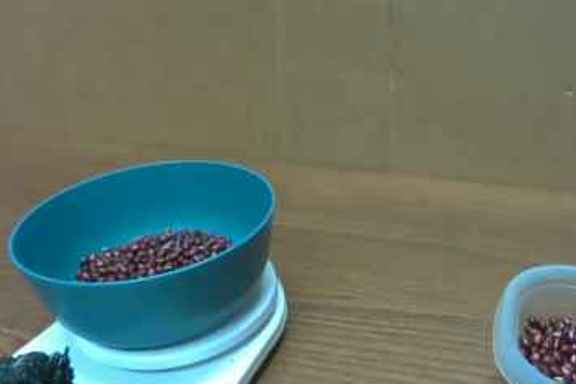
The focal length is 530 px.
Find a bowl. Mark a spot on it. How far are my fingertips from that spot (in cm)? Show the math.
Where the fingertips would meet: at (332, 381), depth ≈ 9.5 cm
Bowl: at (144, 312), depth ≈ 29.3 cm
Ahead = object depth - fingertip depth = 29.3 - 9.5 = 19.8 cm
Right of the fingertips ≈ -10.5 cm
Down from the fingertips ≈ 3.5 cm
Distance = sqrt(ahead^2 + right^2 + down^2) = sqrt(19.8^2 + (-10.5)^2 + 3.5^2) = 22.7 cm
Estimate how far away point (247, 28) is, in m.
0.65
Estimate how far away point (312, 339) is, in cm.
38.4
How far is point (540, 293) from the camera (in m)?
0.32
